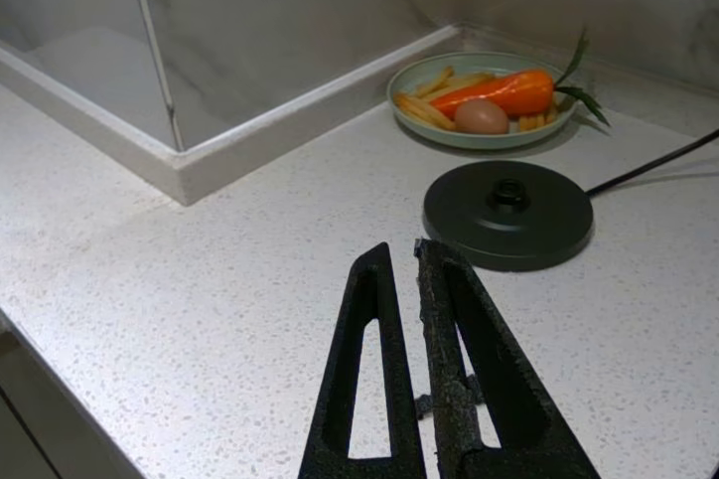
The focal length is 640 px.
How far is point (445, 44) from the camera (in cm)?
75.5
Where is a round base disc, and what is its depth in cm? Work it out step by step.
Location: (504, 209)
Edge pixels: (423, 216), (592, 216)
Span in pixels = 592 − 423 = 169 px
Physical span ≈ 13.7 cm
Depth = focal length × physical span / span in pixels = 640 × 13.7 / 169 = 51.9 cm
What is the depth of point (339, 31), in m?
0.645
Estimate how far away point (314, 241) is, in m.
0.536
